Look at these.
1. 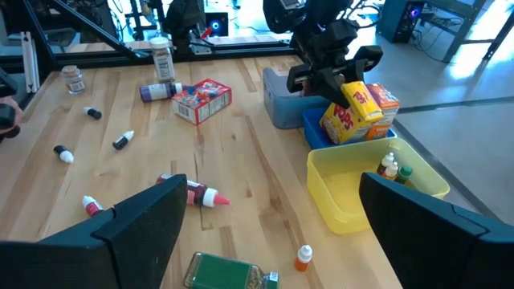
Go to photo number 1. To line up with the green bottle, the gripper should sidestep right.
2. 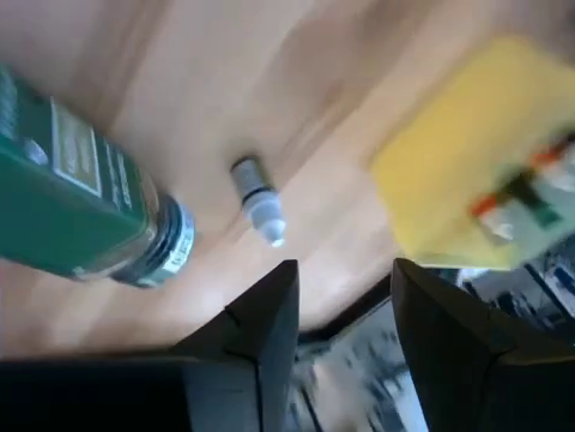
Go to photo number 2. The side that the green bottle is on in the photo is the left.
